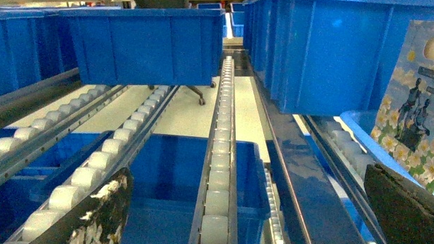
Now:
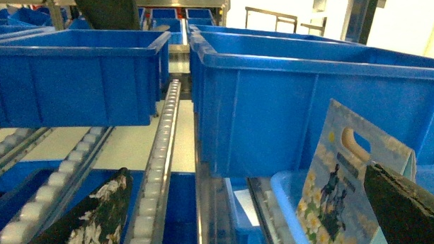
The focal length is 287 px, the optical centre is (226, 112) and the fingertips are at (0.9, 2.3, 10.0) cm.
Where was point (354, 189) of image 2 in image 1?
out of view
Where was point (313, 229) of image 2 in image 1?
[389, 149]
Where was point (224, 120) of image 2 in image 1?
[297, 53]
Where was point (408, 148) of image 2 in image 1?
out of view
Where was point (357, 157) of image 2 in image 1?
out of view
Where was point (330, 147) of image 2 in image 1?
[410, 66]
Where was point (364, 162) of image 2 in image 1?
out of view
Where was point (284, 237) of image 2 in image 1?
[357, 162]
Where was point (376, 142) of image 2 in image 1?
out of view
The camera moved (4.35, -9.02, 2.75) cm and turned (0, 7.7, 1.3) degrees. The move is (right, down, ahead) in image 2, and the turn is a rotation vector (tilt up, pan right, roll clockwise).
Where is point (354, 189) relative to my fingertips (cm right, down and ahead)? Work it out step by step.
In image 1: out of view, so can't triangulate
Depth ≈ 25.4 cm
Right of the camera = (x − centre x) × depth ÷ focal length = (354 − 226) × 25.4 ÷ 287 = 11.3 cm
Down from the camera = (y − centre y) × depth ÷ focal length = (189 − 112) × 25.4 ÷ 287 = 6.8 cm
Offset = (right, down, depth) − fingertips = (11.3, 6.8, 25.4) − (0.9, 2.3, 10.0) = (10.4, 4.5, 15.4) cm
Between the fingers? no
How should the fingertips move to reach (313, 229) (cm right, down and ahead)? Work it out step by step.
In image 1: (389, 149)
Lens distortion: small
With the camera's turn undone = (389, 149) rotated by (0, -7.7, -1.3) degrees = (342, 144)
Parallax in y = 144 − 229 = -85 px
Pixels from centre = 144 − 112 = 32 px
Depth = (focal length × move down − pixels from centre × move ahead) ÷ parallax = (287 × (-9.02) − 32 × 2.75) ÷ (-85) = (-2588.74 − 88) ÷ (-85) = -2676.74 ÷ (-85) = 31.5 cm
Right of the camera ≈ 9.6 cm
Down from the camera ≈ 13.0 cm
Offset = (right, down, depth) − fingertips = (9.6, 13.0, 31.5) − (0.9, 2.3, 10.0) = (8.7, 10.7, 21.5) cm
Between the fingers? no
